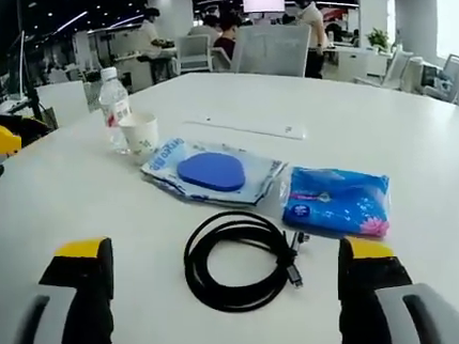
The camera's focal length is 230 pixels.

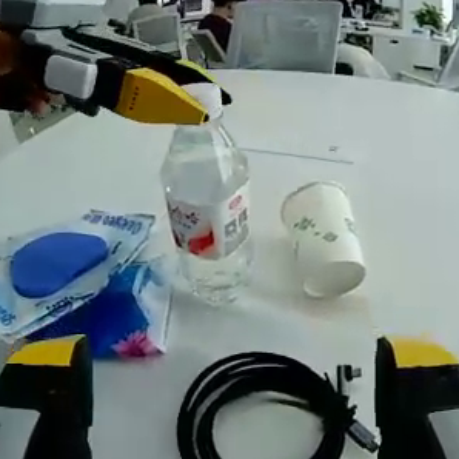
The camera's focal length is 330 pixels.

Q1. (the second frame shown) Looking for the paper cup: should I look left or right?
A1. Right.

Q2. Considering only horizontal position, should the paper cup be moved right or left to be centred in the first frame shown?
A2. Right.

